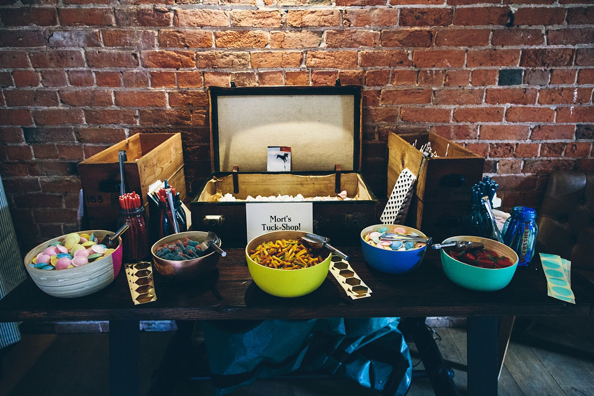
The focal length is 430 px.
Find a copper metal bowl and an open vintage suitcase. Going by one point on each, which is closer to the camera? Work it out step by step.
Copper metal bowl: at (185, 265), depth ≈ 108.3 cm
Open vintage suitcase: at (311, 158), depth ≈ 166.1 cm
Depths: 108.3 < 166.1
Answer: copper metal bowl
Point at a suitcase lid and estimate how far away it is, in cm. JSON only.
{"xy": [285, 125], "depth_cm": 163.6}
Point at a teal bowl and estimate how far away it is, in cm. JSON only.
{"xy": [477, 272], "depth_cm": 105.5}
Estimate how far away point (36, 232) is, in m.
1.789
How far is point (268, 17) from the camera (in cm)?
155.1
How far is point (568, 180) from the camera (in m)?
1.678
